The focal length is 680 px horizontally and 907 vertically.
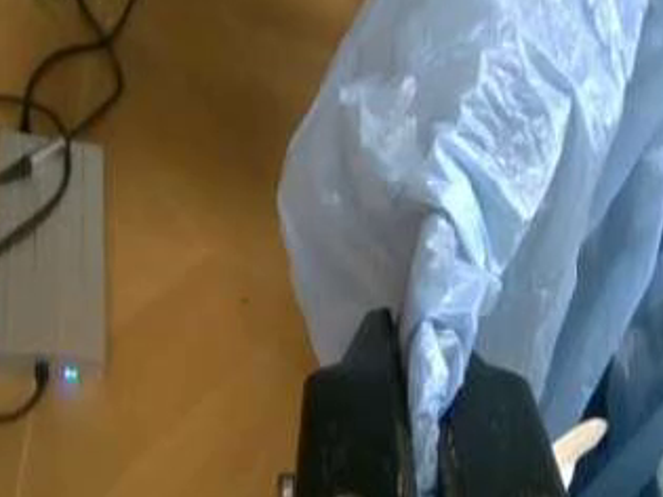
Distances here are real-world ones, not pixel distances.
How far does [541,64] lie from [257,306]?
0.903 m

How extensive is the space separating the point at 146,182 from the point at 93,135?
0.299 feet

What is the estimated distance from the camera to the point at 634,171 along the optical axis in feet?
0.525

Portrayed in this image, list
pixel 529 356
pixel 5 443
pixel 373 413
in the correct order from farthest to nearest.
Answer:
1. pixel 5 443
2. pixel 529 356
3. pixel 373 413

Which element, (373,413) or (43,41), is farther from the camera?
(43,41)

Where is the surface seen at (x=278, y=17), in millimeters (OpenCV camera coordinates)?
(-96, -319, 1317)

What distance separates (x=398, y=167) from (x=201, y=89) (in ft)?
3.536

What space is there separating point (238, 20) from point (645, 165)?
3.843ft

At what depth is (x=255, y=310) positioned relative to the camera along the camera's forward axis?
3.295ft

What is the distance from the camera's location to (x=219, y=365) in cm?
94.0

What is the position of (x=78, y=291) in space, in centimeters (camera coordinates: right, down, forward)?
(-31.6, 4.2, 86.2)

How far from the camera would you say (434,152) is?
11.3 cm

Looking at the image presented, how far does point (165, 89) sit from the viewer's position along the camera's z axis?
112.6 centimetres

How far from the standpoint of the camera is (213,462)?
0.872m

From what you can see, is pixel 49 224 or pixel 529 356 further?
pixel 49 224

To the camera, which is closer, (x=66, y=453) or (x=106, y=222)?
(x=66, y=453)

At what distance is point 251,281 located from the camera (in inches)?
40.33

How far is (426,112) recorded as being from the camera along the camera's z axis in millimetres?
119

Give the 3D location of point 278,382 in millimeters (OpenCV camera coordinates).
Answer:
(-73, 144, 964)

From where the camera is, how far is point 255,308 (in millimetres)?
1007

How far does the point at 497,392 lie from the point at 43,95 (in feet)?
3.392

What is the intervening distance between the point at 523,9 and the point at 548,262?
3.7cm

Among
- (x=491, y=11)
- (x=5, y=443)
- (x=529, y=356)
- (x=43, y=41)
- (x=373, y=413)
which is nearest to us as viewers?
(x=373, y=413)
